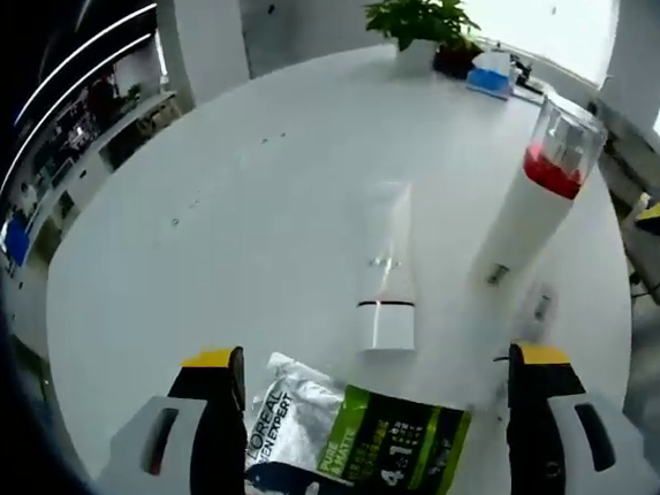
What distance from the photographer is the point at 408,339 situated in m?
0.150

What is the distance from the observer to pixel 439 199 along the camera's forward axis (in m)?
0.253

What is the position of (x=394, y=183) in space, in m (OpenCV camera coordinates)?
(0.076, -0.077, 0.278)

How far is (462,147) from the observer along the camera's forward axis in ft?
1.030

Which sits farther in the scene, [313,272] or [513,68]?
[513,68]

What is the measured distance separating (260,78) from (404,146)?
0.783 meters

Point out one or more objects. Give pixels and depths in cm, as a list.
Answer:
- white tube [386, 274]: 20.3 cm
- red-collared pump bottle [537, 197]: 9.7 cm
- white table [207, 214]: 29.2 cm

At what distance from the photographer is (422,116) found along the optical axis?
38.8 centimetres

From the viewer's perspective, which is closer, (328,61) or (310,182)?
(310,182)

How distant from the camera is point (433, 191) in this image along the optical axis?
0.858ft

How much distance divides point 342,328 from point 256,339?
74 mm

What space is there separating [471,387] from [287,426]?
14.0 cm

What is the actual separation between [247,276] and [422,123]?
373 millimetres

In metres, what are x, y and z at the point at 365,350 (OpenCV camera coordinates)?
(0.025, 0.078, 0.172)

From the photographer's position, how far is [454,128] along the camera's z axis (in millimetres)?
355

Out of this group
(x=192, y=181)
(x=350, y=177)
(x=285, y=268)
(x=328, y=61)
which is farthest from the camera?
(x=328, y=61)

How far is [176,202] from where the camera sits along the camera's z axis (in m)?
0.326

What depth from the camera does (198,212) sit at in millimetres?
298
